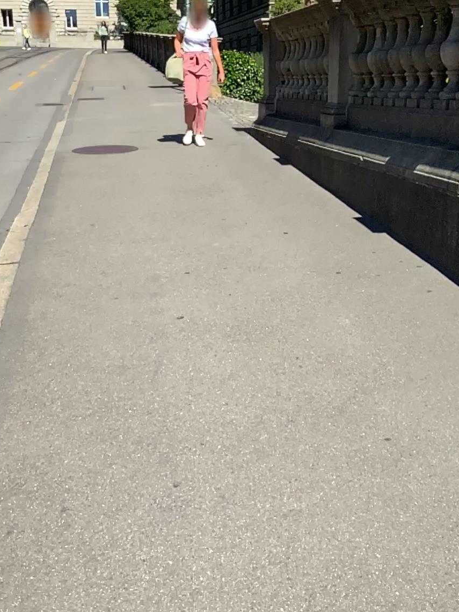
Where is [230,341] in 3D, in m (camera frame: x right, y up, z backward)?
(0.00, -0.15, -3.74)

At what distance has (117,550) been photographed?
2.32 metres

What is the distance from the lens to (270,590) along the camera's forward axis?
7.00 feet

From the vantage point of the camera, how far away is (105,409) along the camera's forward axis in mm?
3159

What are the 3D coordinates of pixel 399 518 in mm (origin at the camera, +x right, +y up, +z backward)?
(479, -599, -2408)

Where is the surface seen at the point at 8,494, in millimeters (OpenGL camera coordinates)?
(-667, -570, -2630)

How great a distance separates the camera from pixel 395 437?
9.41 feet

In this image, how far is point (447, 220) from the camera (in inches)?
185

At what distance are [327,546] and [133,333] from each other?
1.79 metres

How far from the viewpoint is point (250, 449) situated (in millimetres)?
2827

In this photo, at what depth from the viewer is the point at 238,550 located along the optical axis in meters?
2.30

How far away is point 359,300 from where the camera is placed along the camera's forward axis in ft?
13.7

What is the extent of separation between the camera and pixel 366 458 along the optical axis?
275 centimetres
